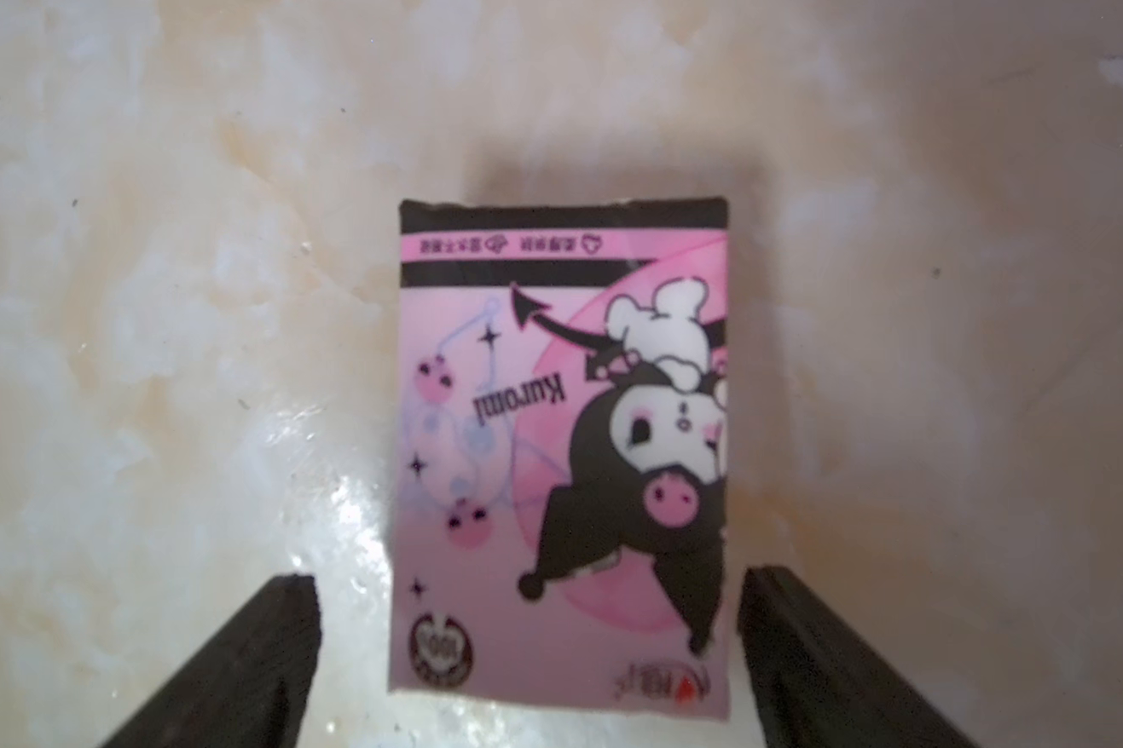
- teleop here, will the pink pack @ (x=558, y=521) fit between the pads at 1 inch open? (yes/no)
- no
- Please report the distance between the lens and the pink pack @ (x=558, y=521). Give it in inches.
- That's 3.4 inches.
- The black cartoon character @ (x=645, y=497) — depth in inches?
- The black cartoon character @ (x=645, y=497) sits about 3.3 inches away.
